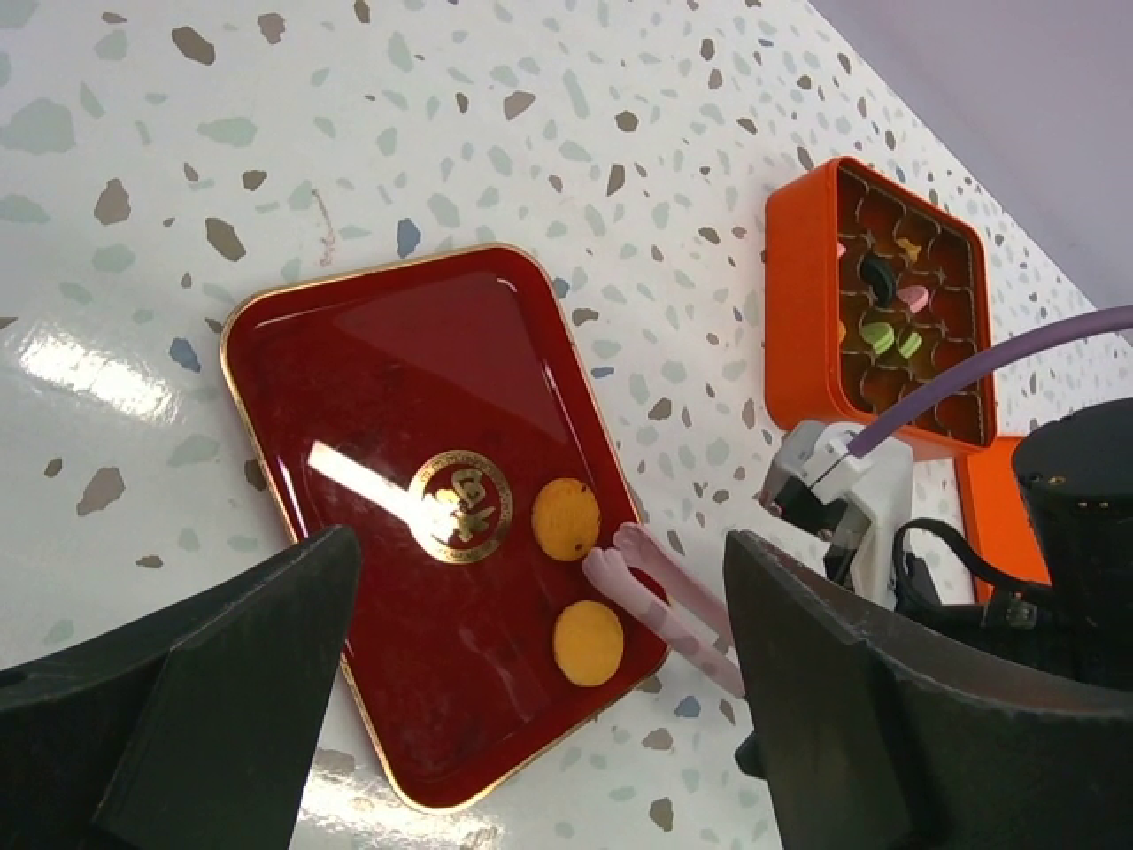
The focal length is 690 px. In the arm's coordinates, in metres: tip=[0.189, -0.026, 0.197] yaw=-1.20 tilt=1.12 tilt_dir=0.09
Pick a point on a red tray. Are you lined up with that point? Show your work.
Red tray: at (353, 388)
Where the gripper would land if lowered vertically: (341, 559)
Offset right in the image ≈ -0.001 m
Offset up in the image ≈ 0.079 m
Image right, in the arm's axes = (cos(yaw), sin(yaw)) = (cos(-1.20), sin(-1.20)) = (0.362, -0.932)
Image up, in the arm's axes = (-sin(yaw), cos(yaw)) = (0.932, 0.362)
Move = offset right × image right + offset up × image up = -0.001 × (0.362, -0.932) + 0.079 × (0.932, 0.362) = (0.073, 0.030) m
Target = tip + move = (0.189, -0.026) + (0.073, 0.030) = (0.262, 0.004) m
Distance to move = √(0.073² + 0.030²) = 0.079 m
Lined up (within 0.02 m)? 0.079 ≥ 0.02, so no
